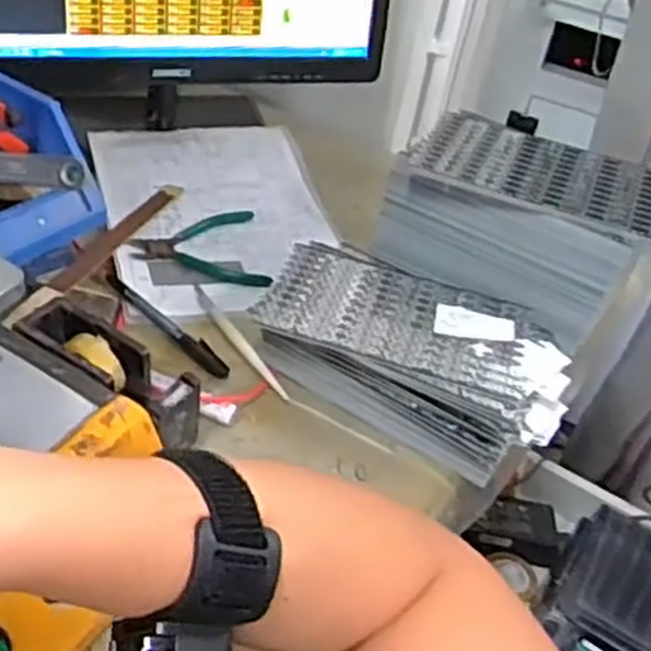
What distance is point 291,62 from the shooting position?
35.01 inches

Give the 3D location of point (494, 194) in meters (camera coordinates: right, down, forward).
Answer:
(0.127, -0.101, 0.689)

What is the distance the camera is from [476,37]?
1.13 meters

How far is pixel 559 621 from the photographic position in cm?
68.4

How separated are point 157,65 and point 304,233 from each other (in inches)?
9.09

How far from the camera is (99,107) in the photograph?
925mm

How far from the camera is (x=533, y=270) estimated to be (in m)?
0.70

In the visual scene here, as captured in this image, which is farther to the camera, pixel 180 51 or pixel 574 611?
pixel 180 51

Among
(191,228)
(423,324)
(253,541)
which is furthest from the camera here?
(191,228)

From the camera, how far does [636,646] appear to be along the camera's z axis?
0.68 m

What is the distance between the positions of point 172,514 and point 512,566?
601mm

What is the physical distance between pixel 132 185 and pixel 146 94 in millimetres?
145

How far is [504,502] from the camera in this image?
87.9 cm

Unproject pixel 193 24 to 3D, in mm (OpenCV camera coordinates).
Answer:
(-133, -297, 845)

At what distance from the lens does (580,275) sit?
68.3cm

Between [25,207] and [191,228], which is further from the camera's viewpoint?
[191,228]

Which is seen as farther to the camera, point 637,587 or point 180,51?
point 180,51

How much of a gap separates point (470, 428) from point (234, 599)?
33.7 cm

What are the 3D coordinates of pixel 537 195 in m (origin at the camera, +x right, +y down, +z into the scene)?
(0.159, -0.100, 0.687)

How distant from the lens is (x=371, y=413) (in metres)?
0.65

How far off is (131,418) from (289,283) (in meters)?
0.22

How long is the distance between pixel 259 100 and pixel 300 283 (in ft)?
1.50

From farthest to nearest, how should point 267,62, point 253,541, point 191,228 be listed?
point 267,62 > point 191,228 > point 253,541
